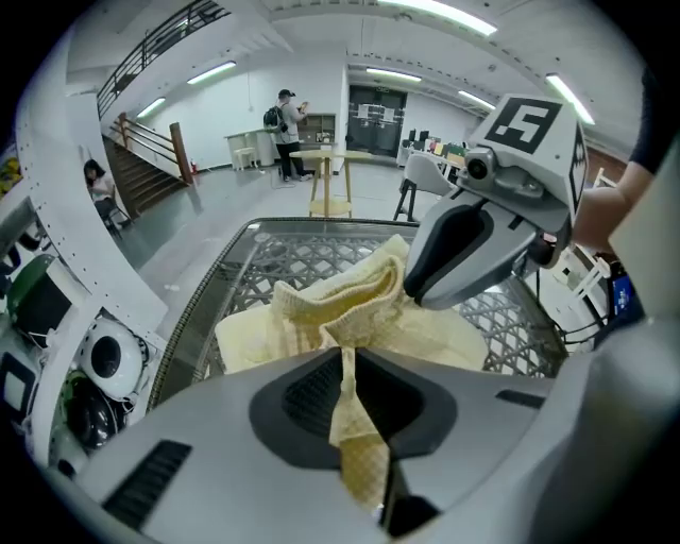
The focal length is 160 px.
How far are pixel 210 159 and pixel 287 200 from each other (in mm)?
3104

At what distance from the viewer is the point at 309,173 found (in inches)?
123.27

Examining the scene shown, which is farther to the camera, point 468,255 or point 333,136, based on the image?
point 333,136

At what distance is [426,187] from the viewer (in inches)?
42.28

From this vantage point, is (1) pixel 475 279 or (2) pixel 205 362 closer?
(1) pixel 475 279

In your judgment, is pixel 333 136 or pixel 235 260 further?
pixel 333 136

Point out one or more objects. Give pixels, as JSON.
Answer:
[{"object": "pants", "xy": [356, 425]}, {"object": "staircase", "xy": [142, 164]}]

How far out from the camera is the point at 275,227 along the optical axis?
1.078ft

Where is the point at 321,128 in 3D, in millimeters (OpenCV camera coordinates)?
(-440, -2915, 2612)

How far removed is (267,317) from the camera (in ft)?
0.509

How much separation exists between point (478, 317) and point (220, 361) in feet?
1.175

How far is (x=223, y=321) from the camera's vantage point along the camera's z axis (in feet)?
0.475

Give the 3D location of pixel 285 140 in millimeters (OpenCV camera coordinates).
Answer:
(-1050, -2372, 2352)

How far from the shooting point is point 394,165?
458.8 cm

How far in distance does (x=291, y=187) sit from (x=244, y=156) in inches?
55.96

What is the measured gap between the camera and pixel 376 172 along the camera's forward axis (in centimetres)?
359.4

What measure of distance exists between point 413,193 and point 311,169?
119.78 inches

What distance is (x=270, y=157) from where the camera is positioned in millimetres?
2752
